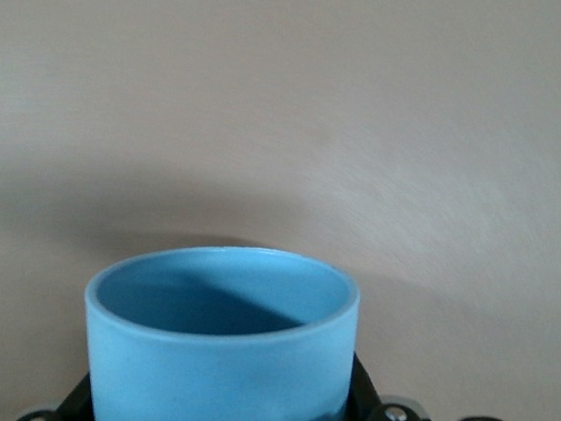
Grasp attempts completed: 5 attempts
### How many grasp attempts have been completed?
5 attempts.

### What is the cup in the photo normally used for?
Holding drinks.

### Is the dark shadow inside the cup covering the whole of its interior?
No, only part of it.

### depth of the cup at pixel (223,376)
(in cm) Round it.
9 centimetres.

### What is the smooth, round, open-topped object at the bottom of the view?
It appears to be a cup.

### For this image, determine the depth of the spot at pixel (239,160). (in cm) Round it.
20 centimetres.

